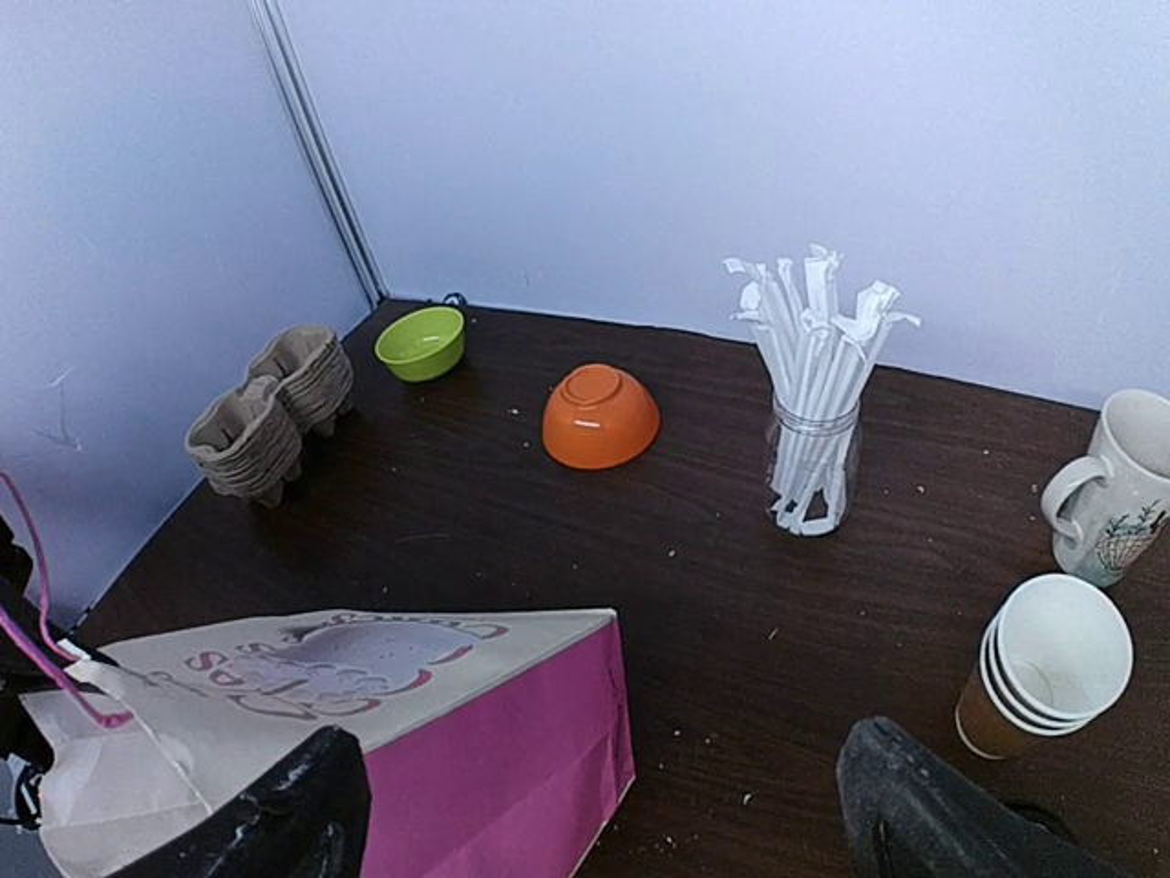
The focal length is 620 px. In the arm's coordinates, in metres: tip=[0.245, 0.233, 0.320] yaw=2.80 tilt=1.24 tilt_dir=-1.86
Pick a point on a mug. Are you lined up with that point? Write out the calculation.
Mug: pixel (1106, 503)
Spot straight below the gripper: below the picture
Gap right in the picture ≈ 0.323 m
Gap up in the picture ≈ 0.173 m
Picture right, in the arm's axes = (cos(yaw), sin(yaw)) = (cos(2.80), sin(2.80)) = (-0.942, 0.335)
Picture up, in the arm's axes = (-sin(yaw), cos(yaw)) = (-0.335, -0.942)
Move = gap right · picture right + gap up · picture up = 0.323 · (-0.942, 0.335) + 0.173 · (-0.335, -0.942) = (-0.362, -0.055) m
Target = tip + move = (0.245, 0.233) + (-0.362, -0.055) = (-0.117, 0.178) m
Length of the move = √((-0.362)² + (-0.055)²) = 0.366 m
Lined up (within 0.02 m)? 0.366 ≥ 0.02, so no
